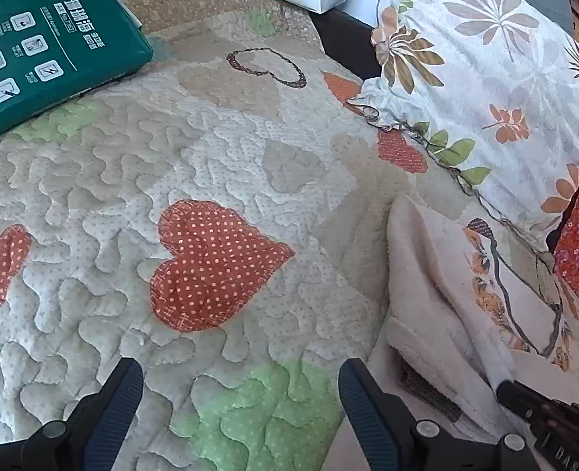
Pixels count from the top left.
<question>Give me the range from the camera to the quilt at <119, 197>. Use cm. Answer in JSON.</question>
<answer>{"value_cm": 18.4}</answer>
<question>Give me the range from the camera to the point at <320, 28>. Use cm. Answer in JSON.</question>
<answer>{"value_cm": 53.9}</answer>
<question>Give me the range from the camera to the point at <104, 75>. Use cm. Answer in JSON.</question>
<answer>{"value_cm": 22.5}</answer>
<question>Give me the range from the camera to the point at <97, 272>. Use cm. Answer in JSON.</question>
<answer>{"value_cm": 15.0}</answer>
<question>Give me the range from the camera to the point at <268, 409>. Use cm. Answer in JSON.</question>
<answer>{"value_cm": 14.7}</answer>
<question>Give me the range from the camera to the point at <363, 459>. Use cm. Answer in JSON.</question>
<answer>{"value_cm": 14.5}</answer>
